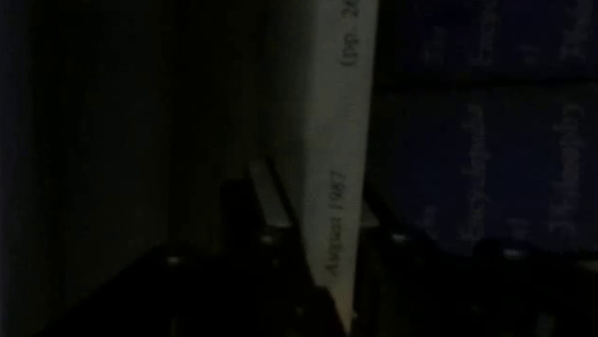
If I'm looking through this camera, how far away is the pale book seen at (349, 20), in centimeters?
Somewhere near 12.1 cm.
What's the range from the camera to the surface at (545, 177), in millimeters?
It's 209 mm away.
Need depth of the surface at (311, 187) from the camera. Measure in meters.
Depth: 0.131 m.
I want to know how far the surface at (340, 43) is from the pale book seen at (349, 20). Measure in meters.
About 0.004 m.
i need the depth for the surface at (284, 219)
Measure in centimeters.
It's 13.8 cm away.
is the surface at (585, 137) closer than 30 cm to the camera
Yes.
